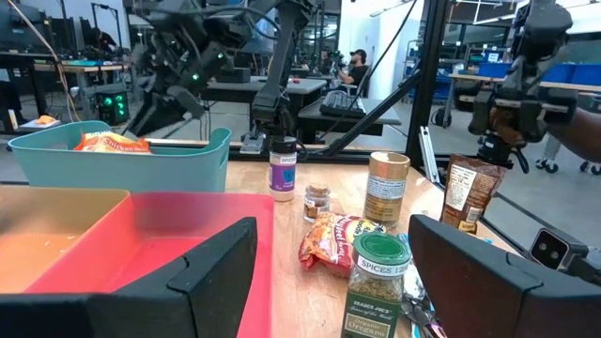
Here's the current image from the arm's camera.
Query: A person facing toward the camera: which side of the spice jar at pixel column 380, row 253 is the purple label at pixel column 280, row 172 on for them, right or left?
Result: right
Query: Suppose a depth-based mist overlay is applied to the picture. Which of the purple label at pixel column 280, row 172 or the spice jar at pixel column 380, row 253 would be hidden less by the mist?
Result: the spice jar
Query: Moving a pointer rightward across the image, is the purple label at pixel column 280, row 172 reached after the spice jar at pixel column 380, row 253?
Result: no
